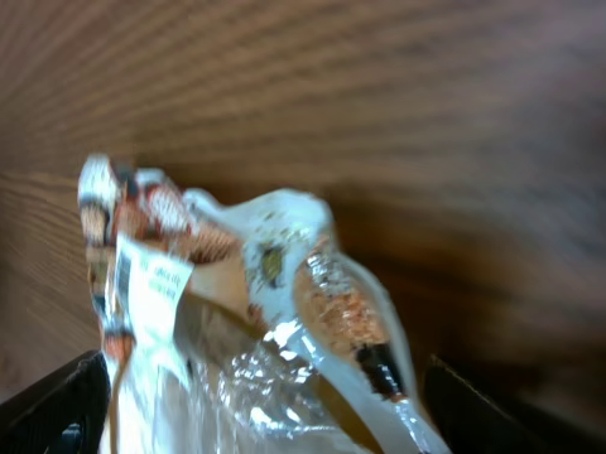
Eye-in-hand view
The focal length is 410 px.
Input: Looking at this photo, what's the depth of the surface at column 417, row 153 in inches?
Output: About 3.8 inches
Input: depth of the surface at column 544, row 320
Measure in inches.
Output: About 3.4 inches
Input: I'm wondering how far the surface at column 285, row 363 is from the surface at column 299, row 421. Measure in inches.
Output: About 0.6 inches
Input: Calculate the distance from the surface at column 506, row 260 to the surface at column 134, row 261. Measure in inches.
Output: About 4.2 inches
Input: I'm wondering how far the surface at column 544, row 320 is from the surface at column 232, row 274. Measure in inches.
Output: About 3.0 inches
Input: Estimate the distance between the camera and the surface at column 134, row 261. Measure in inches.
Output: About 5.2 inches
